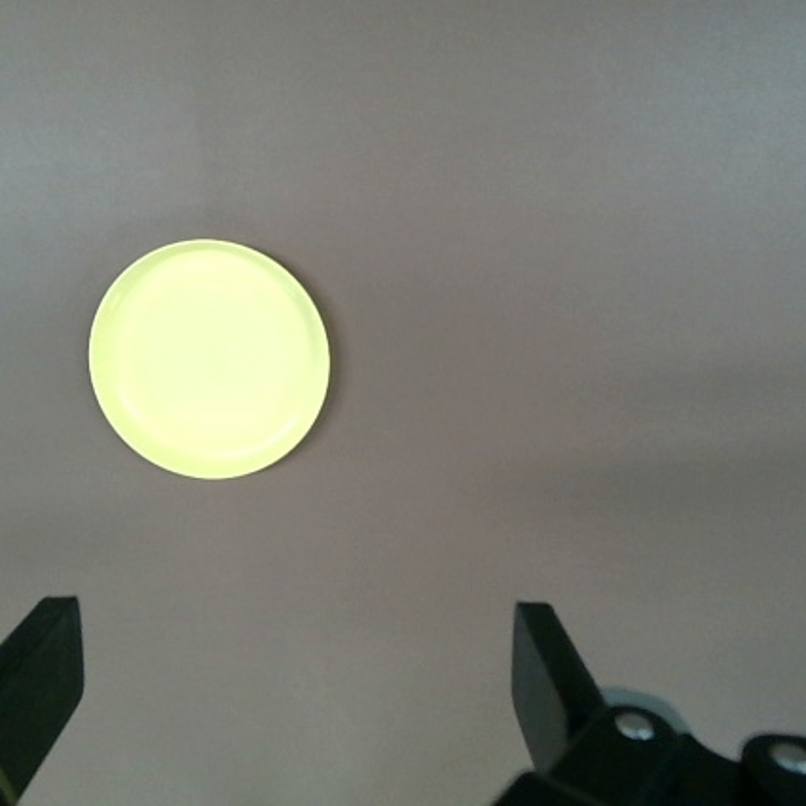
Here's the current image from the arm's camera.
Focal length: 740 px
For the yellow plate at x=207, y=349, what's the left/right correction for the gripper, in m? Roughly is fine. left 0.10
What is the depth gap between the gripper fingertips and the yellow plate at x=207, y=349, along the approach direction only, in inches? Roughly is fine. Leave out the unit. 16
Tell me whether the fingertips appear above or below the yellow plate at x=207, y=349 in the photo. below
